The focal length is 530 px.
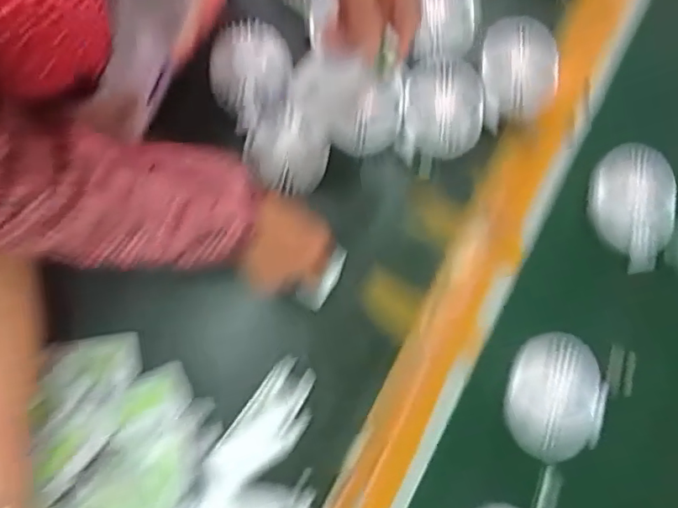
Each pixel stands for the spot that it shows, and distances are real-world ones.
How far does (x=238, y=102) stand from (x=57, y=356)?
0.304 m

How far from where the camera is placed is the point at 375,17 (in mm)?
346

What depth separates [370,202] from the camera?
0.596 metres

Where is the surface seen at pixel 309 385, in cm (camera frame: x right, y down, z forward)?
(-2.9, 13.4, 55.7)

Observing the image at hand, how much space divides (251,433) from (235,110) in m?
0.335

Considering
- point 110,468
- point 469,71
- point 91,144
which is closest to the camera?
point 91,144

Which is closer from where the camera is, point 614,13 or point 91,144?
point 91,144

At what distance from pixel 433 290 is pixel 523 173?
16.7 centimetres

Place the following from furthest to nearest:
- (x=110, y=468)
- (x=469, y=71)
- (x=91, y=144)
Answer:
(x=469, y=71) → (x=110, y=468) → (x=91, y=144)

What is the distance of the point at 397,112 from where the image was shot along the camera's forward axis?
57.9 cm

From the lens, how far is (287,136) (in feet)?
1.793

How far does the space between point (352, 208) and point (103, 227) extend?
284mm

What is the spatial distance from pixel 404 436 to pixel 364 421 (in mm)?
44

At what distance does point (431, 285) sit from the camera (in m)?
0.595

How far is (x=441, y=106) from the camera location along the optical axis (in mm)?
580

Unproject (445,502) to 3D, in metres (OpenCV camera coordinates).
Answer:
(0.147, 0.337, 0.732)

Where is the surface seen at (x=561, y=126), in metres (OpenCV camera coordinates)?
(0.260, -0.149, 0.594)

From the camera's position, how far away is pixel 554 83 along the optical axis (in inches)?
22.70

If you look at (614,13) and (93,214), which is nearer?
(93,214)

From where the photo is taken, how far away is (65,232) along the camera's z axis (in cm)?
37.4

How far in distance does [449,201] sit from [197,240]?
29.5 cm

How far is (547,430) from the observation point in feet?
1.693

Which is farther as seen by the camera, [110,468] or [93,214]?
[110,468]
